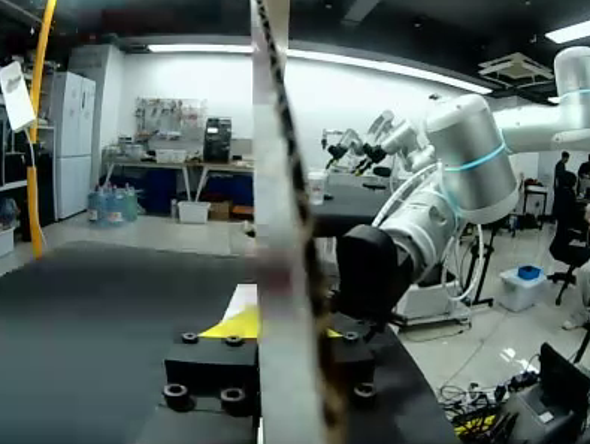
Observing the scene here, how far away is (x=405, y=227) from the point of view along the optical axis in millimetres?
397

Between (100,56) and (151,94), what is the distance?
1.117 m

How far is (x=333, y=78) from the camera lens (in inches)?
189.82

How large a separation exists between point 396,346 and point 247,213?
13.298 feet

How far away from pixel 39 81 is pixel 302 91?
14.742 ft

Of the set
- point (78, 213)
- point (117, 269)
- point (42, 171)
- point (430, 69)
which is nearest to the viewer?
point (117, 269)

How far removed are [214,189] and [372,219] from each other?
3.530 m

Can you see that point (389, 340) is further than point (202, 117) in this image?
No

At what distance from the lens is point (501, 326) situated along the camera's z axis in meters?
1.782

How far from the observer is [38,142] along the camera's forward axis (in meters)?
2.865

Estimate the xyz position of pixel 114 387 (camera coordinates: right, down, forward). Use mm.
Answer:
(-180, 177, 254)

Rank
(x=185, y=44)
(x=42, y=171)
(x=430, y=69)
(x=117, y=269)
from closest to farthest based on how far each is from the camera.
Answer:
(x=117, y=269), (x=42, y=171), (x=185, y=44), (x=430, y=69)

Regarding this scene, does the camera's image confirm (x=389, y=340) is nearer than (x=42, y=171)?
Yes

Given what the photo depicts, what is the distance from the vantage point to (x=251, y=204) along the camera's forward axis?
4.568 m

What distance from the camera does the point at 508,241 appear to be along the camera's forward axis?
420.6 cm

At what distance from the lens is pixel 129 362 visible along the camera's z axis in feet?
0.981

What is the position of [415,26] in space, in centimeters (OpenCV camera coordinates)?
(203.6, -309.3, 412.5)

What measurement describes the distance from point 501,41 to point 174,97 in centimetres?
545.5

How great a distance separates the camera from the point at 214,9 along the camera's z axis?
13.230ft

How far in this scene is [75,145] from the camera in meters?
3.462

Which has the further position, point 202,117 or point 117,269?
point 202,117

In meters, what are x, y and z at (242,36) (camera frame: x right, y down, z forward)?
(-0.771, -2.835, 4.200)

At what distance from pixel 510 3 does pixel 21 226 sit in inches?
254.08
